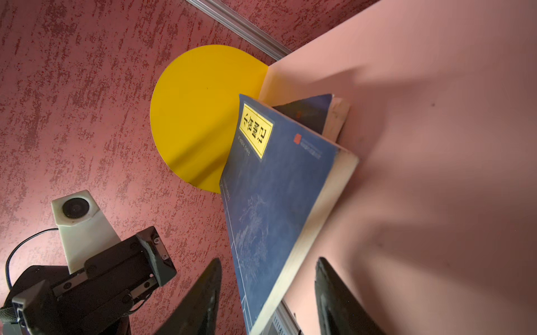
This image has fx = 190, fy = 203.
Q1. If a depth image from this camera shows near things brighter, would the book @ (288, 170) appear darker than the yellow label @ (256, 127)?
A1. no

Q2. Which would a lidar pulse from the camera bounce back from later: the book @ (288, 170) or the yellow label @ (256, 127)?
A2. the yellow label

